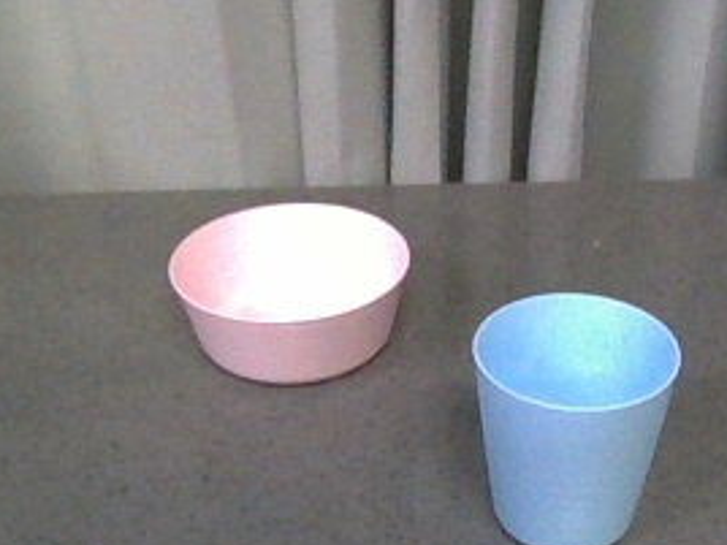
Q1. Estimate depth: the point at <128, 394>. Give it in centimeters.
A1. 53.0 centimeters

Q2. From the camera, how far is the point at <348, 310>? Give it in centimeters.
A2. 50.9 centimeters

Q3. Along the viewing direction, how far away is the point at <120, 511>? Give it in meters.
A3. 0.452 meters

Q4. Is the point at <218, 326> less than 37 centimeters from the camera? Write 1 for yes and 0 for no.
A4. 0

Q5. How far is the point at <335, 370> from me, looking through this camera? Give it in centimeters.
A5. 53.0 centimeters

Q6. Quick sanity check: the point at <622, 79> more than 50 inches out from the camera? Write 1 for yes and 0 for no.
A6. 0

